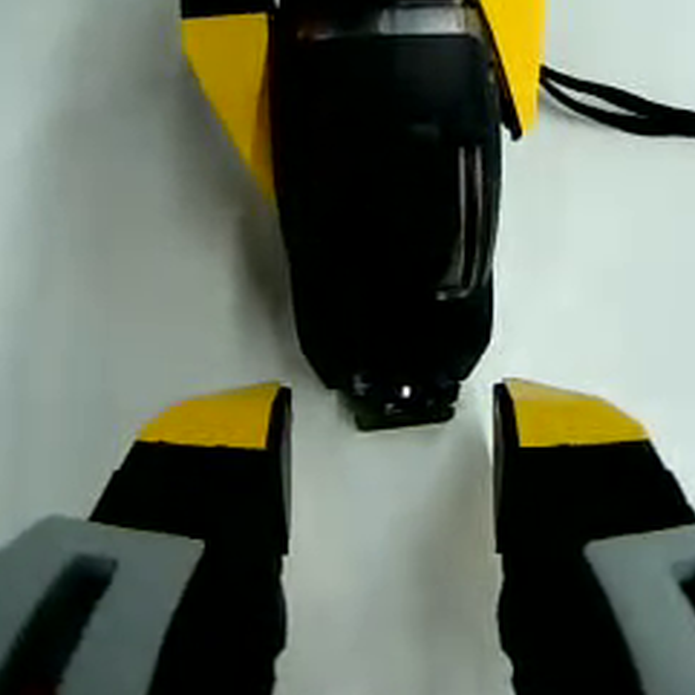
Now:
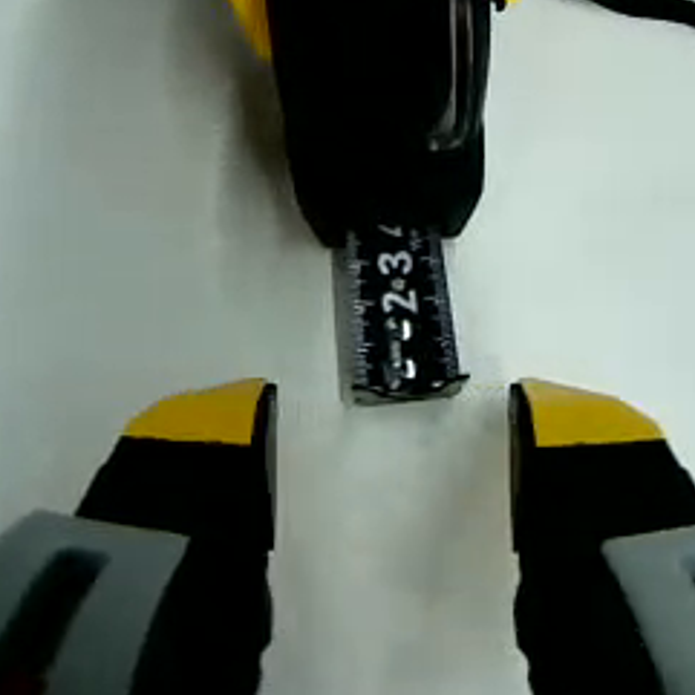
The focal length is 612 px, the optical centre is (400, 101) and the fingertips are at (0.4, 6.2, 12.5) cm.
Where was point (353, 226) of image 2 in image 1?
[359, 370]
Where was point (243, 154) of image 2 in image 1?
[247, 289]
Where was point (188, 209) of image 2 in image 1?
[192, 340]
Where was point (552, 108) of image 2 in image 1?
[565, 233]
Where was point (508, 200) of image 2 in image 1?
[521, 320]
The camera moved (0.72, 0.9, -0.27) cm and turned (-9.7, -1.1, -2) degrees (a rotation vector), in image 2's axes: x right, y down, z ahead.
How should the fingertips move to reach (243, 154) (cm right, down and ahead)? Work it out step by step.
Same point in image 1: (247, 289)
Lens distortion: too large to triangulate
Depth by eye ≈ 16.8 cm
Right of the camera = (x − centre x) × depth / focal length = (243 − 400) × 16.8 / 612 = -4.3 cm
Down from the camera = (y − centre y) × depth / focal length = (154 − 101) × 16.8 / 612 = 1.5 cm
Offset = (right, down, depth) − fingertips = (-4.3, 1.5, 16.8) − (0.4, 6.2, 12.5) = (-4.7, -4.7, 4.3) cm
Is that point where the fingertips would close? no
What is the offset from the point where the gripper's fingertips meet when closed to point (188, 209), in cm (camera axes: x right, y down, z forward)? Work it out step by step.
Same point in image 1: (192, 340)
Lens distortion: too large to triangulate
Depth by eye ≈ 15.8 cm
Right of the camera ≈ -5.8 cm
Down from the camera ≈ 2.9 cm
Offset = (right, down, depth) − fingertips = (-5.8, 2.9, 15.8) − (0.4, 6.2, 12.5) = (-6.2, -3.3, 3.3) cm
Is that point where the fingertips would close? no
